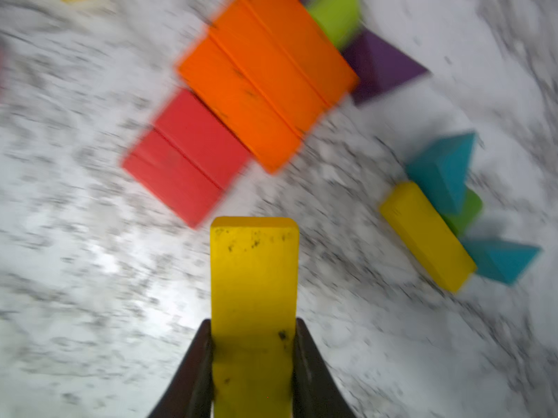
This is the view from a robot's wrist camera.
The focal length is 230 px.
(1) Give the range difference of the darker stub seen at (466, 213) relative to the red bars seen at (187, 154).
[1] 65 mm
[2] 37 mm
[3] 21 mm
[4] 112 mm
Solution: [1]
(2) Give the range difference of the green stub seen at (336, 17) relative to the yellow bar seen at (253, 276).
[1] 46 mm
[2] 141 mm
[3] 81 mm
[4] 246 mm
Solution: [3]
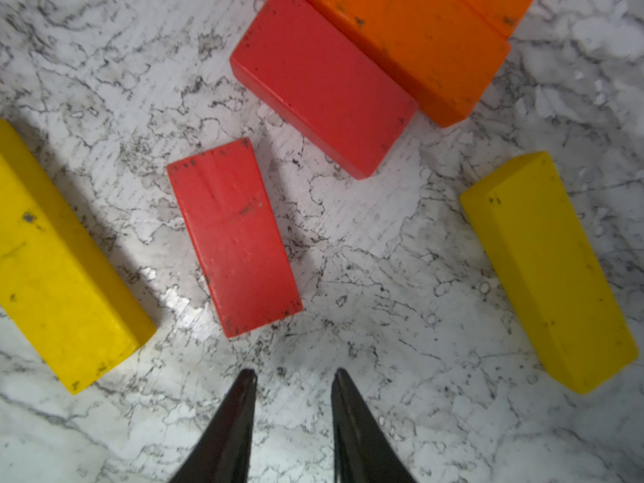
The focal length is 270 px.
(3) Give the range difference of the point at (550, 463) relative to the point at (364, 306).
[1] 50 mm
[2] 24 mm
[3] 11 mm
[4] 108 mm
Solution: [2]
